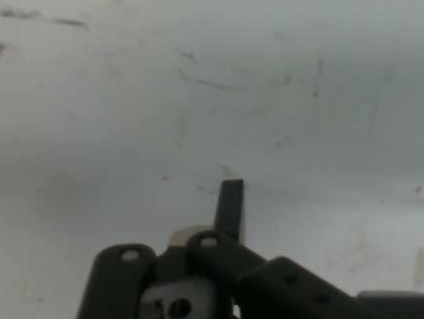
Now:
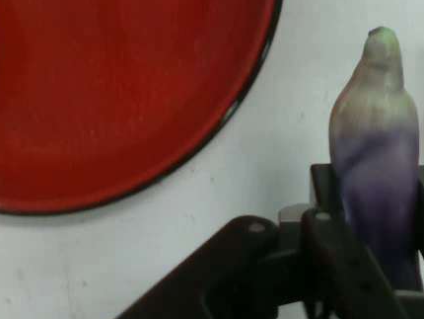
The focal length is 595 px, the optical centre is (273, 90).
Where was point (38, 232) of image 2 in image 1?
out of view
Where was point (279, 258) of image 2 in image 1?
moved
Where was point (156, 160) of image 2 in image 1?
out of view
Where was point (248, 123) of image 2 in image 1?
out of view
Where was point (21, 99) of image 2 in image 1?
out of view
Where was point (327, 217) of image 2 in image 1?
on the gripper
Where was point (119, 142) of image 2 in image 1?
out of view
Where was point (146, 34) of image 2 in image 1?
out of view
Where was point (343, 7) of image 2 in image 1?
out of view
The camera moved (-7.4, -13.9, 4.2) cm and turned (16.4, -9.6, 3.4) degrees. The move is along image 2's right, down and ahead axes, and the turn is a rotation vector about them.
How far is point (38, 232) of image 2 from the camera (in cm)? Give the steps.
In image 1: out of view, so can't triangulate
Depth ≈ 32.2 cm
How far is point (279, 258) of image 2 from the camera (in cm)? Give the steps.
In image 1: it moved, so can't triangulate
Depth ≈ 13.1 cm
